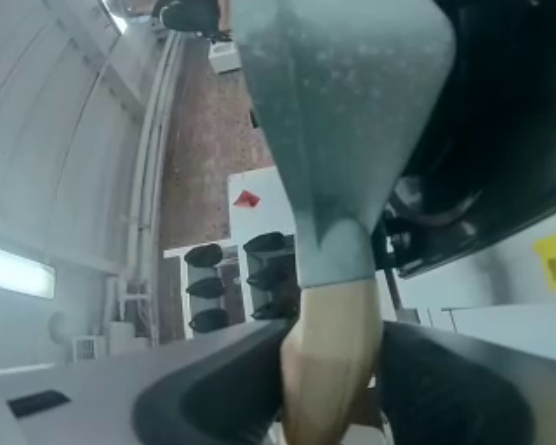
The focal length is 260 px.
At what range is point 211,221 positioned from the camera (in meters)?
2.626

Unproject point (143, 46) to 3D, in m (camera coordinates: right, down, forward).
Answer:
(-2.003, -2.389, 3.147)

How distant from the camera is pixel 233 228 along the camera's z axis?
1.869 meters

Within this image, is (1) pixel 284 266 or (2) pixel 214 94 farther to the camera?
(2) pixel 214 94

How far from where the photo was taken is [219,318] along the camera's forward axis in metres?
1.608

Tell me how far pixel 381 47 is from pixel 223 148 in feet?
9.867

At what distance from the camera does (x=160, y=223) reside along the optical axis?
2.751m

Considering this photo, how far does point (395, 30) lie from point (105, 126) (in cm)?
324.2

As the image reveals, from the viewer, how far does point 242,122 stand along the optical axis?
2.982 m

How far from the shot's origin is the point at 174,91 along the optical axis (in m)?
3.390

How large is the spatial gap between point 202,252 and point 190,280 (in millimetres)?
227

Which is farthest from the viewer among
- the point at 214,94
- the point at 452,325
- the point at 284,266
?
the point at 214,94

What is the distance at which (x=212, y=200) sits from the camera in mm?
2702

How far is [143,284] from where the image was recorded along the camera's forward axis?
7.476ft

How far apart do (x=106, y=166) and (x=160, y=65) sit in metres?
1.496

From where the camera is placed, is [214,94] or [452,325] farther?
[214,94]

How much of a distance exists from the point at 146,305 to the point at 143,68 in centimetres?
299.5

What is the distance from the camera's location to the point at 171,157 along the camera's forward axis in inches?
118.51

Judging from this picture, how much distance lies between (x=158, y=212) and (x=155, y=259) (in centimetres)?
50.5

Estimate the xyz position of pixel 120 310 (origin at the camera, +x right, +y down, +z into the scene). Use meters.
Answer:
(-1.275, 0.709, 2.012)

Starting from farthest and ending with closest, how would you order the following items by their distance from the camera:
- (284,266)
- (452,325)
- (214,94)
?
1. (214,94)
2. (284,266)
3. (452,325)

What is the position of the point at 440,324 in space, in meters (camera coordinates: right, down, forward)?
(0.214, 0.145, 0.305)
